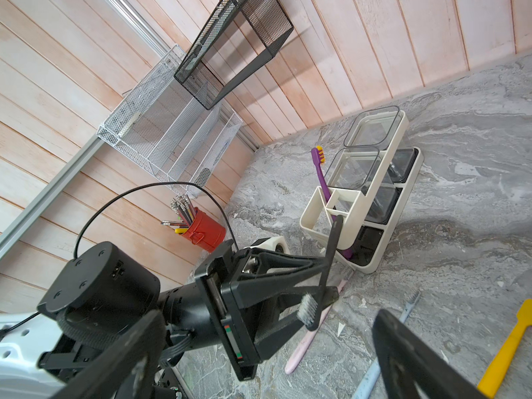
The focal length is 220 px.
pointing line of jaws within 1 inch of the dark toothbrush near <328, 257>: No.
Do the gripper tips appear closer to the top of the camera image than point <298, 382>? Yes.
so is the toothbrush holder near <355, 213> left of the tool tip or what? No.
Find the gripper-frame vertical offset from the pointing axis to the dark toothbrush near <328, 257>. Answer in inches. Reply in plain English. The up/down offset of the dark toothbrush near <328, 257> from the tool axis, in the gripper's own frame, is 1.6 inches down.
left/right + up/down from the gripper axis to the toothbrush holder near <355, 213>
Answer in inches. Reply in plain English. Go 4.6 inches to the right and 2.8 inches down.
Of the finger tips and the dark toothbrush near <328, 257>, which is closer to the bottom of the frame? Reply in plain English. The finger tips are closer to the bottom edge than the dark toothbrush near <328, 257>.
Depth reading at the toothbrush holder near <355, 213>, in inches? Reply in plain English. Around 12.3 inches.
